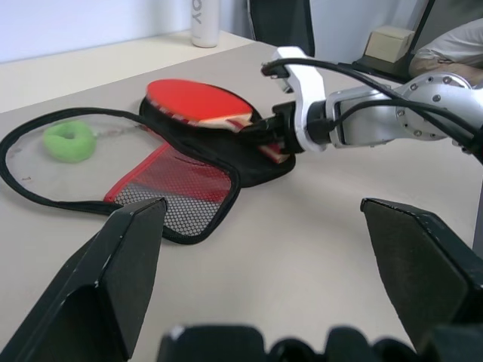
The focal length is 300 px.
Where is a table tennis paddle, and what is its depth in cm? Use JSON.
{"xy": [219, 102], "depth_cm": 44.5}
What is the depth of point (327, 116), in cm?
30.8
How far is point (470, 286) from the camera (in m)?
0.059
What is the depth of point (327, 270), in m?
0.274
